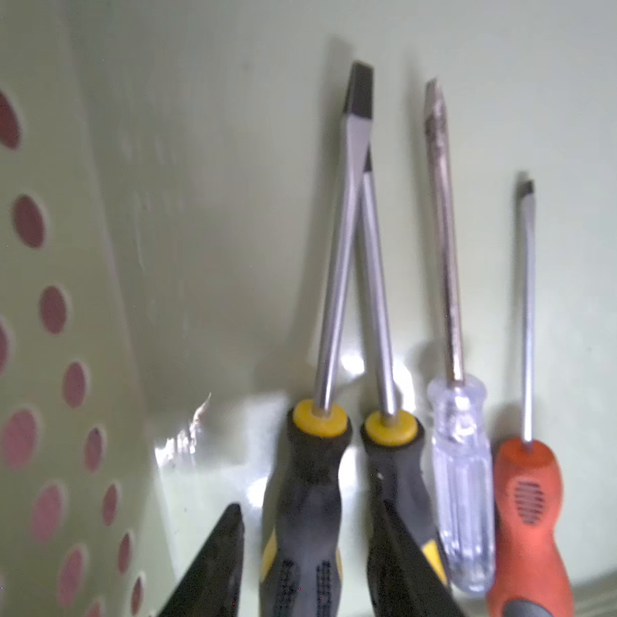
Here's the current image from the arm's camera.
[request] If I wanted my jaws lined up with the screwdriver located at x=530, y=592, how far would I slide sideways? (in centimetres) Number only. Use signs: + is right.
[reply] +6.9
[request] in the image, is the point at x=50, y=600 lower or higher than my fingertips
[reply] lower
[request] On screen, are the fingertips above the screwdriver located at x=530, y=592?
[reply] yes
